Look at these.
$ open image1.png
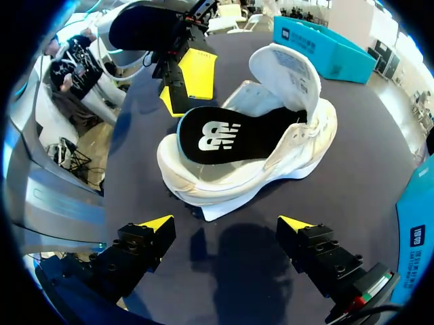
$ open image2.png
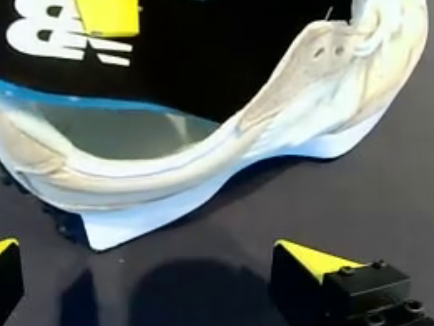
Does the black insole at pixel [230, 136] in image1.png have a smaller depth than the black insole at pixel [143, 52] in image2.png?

No

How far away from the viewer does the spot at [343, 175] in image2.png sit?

8.5 inches

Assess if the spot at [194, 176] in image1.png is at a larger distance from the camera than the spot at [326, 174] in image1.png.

No

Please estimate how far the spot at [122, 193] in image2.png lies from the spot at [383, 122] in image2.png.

7.4 inches

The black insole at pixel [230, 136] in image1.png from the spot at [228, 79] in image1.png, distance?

9.8 inches

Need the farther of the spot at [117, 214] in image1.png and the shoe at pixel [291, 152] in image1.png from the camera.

The spot at [117, 214] in image1.png

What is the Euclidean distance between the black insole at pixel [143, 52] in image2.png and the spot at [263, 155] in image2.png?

2.7 inches

